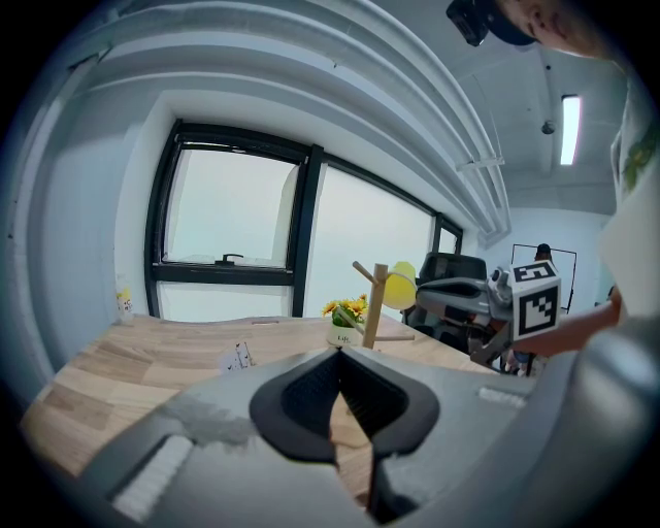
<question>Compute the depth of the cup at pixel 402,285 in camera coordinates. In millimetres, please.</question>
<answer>Around 233 mm.</answer>
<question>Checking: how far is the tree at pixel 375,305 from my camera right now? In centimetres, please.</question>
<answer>23.4 cm or so.</answer>
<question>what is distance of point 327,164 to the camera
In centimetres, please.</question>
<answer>The camera is 100.9 cm from point 327,164.</answer>
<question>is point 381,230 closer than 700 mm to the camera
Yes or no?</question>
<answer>No</answer>
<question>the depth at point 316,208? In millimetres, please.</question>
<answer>The depth is 1031 mm.</answer>
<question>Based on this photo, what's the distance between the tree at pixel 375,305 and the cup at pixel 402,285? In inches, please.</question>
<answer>I get 2.1 in.</answer>
